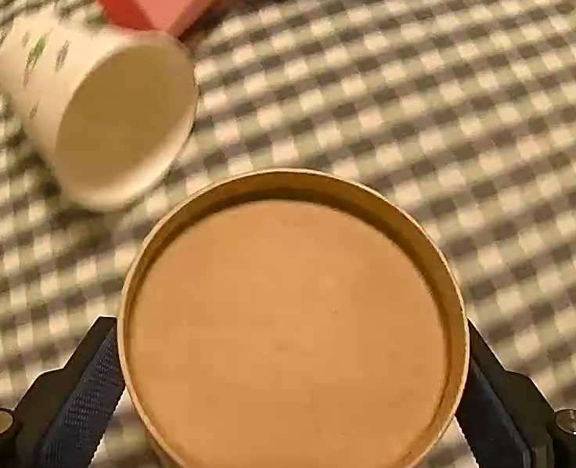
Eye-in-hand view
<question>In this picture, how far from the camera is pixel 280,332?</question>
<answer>97 mm</answer>
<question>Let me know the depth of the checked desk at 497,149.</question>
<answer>195 mm</answer>
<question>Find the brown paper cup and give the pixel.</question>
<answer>295,338</answer>
